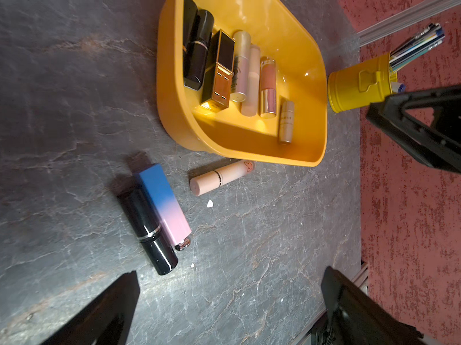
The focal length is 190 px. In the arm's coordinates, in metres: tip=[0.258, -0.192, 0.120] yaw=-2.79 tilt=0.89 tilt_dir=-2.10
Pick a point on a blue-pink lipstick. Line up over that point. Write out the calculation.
Blue-pink lipstick: pixel (162, 203)
Going straight down, the gripper lands at: (155, 240)
Offset right in the image ≈ 0.006 m
Offset up in the image ≈ 0.029 m
Image right, in the arm's axes = (cos(yaw), sin(yaw)) = (cos(-2.79), sin(-2.79)) = (-0.939, -0.344)
Image up, in the arm's axes = (-sin(yaw), cos(yaw)) = (0.344, -0.939)
Move = offset right · image right + offset up · image up = 0.006 · (-0.939, -0.344) + 0.029 · (0.344, -0.939) = (0.004, -0.029) m
Goal = tip + move = (0.258, -0.192) + (0.004, -0.029) = (0.262, -0.221) m
Distance to move = √(0.004² + (-0.029)²) = 0.029 m
Lined up before moving (within 0.02 m)? 0.029 ≥ 0.02, so no
